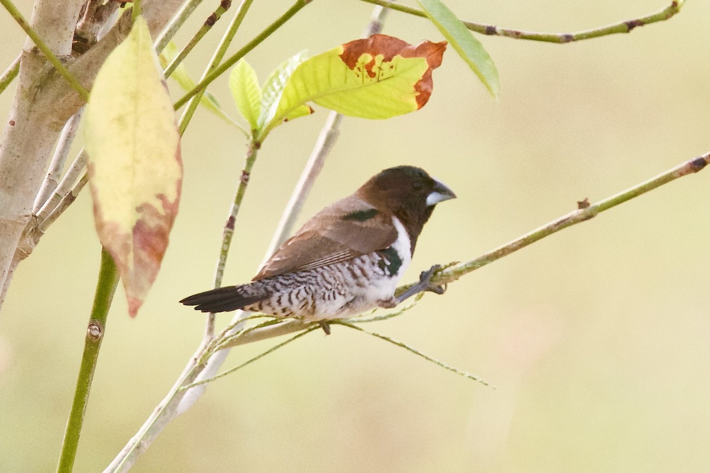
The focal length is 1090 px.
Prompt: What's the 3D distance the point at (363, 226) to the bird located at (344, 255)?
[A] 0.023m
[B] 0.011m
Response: [A]

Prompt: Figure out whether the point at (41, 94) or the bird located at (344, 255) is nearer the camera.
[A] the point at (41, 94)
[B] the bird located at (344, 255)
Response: [A]

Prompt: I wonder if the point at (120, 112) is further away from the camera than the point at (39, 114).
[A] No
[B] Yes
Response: [A]

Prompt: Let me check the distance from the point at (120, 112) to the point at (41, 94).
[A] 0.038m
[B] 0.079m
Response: [A]

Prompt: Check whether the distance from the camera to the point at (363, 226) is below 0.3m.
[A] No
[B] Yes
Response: [A]

